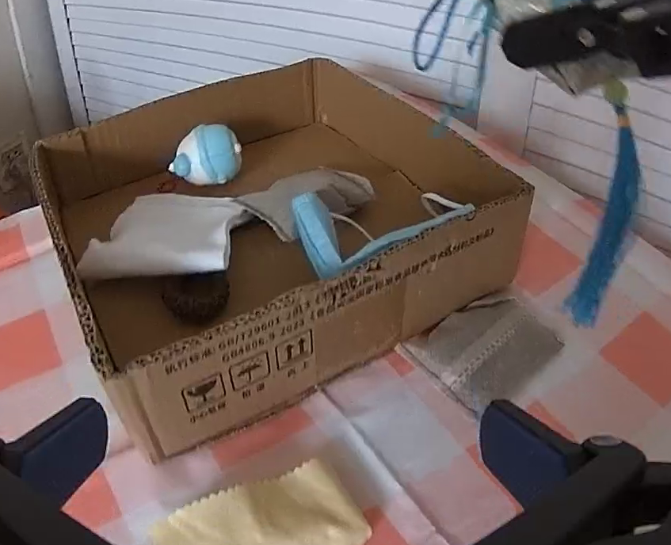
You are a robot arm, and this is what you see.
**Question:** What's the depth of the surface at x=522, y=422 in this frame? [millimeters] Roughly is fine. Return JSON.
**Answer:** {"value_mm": 115}

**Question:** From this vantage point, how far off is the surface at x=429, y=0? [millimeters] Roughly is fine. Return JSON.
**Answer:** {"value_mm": 524}

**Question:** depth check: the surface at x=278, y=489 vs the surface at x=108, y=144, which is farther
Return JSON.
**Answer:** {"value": "surface at x=108, y=144"}

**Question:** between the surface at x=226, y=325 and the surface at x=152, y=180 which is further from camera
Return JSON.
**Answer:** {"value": "surface at x=152, y=180"}

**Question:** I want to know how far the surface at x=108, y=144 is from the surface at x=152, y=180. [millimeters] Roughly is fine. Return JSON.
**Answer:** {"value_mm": 46}

